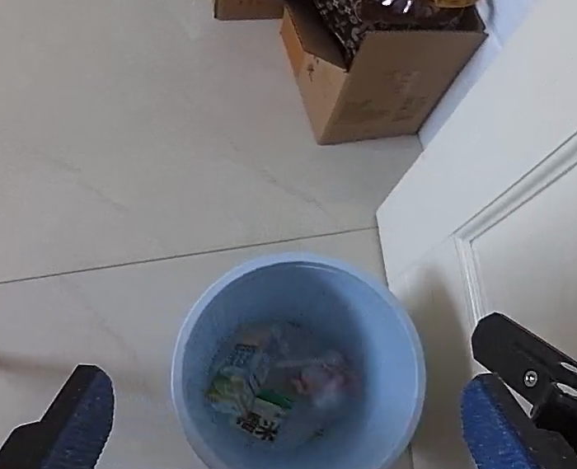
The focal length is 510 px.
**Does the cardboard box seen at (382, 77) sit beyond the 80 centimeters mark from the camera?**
no

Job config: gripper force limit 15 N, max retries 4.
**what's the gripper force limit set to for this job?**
15 N

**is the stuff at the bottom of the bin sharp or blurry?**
somewhat blurry

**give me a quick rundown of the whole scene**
A light blue bin with some wrappers or packaging in it sits on a pale tiled floor, next to a white door or panel. Cardboard boxes are at the top of the view, one of them open and holding items. Dark gripper parts show at the lower left and right edges.

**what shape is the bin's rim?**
round

